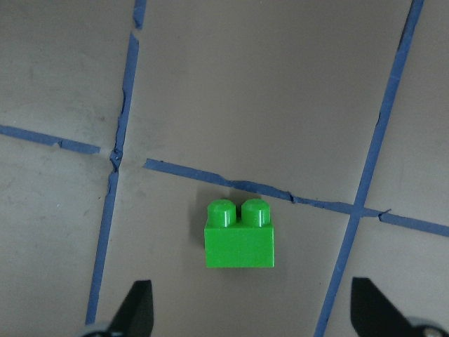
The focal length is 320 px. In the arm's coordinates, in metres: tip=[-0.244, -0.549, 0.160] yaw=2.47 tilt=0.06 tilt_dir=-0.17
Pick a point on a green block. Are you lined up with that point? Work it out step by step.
Green block: at (236, 242)
Spot straight below the gripper: (248, 214)
Offset right in the picture ≈ -0.011 m
Offset up in the picture ≈ -0.024 m
Picture right, in the arm's axes = (cos(yaw), sin(yaw)) = (cos(2.47), sin(2.47)) = (-0.783, 0.622)
Picture up, in the arm's axes = (-sin(yaw), cos(yaw)) = (-0.622, -0.783)
Move = offset right × picture right + offset up × picture up = -0.011 × (-0.783, 0.622) + (-0.024) × (-0.622, -0.783) = (0.024, 0.012) m
Target = tip + move = (-0.244, -0.549) + (0.024, 0.012) = (-0.220, -0.537) m
Length of the move = √(0.024² + 0.012²) = 0.027 m
Lined up (within 0.02 m)? 0.027 ≥ 0.02, so no
